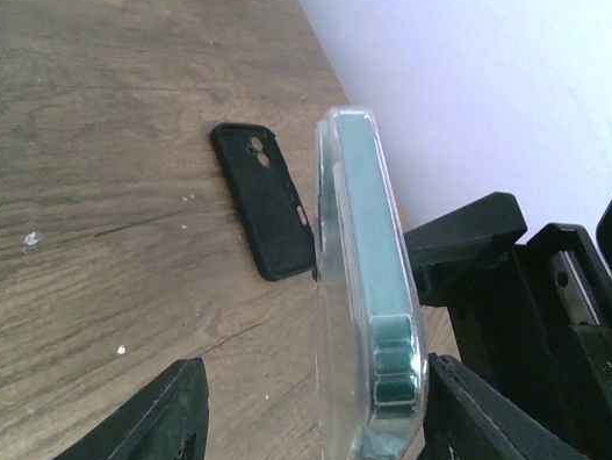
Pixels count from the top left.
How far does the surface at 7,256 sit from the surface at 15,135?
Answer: About 8.1 cm, straight-line.
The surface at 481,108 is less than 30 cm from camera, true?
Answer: No
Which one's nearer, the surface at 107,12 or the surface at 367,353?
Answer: The surface at 367,353 is closer to the camera.
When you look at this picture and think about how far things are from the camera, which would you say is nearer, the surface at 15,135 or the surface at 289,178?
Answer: The surface at 15,135 is closer to the camera.
